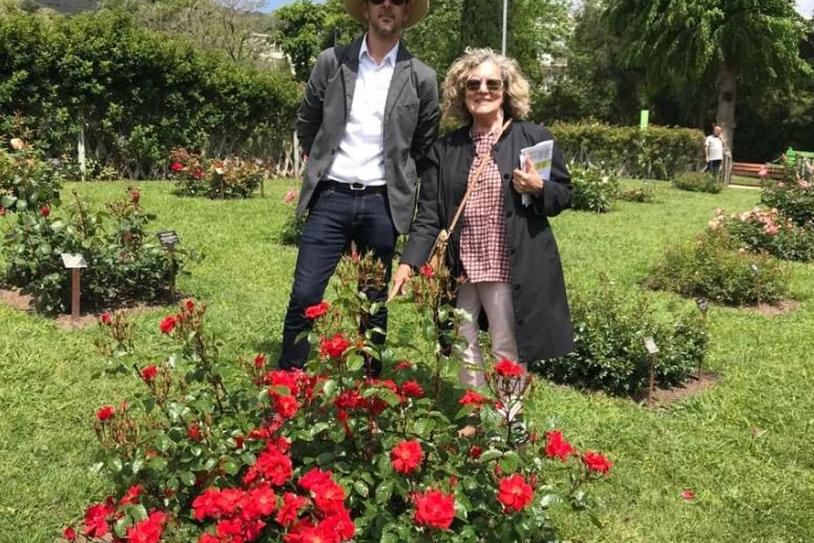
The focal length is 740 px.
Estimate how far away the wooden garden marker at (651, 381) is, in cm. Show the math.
Edges: (648, 335), (652, 403)
Real span across the view ≈ 34.4 cm
Span in the image = √((652 - 648)² + (403 - 335)²) = 68 px
Depth = focal length · real span / span in the image = 740 · 34.4 / 68 = 374.4 cm
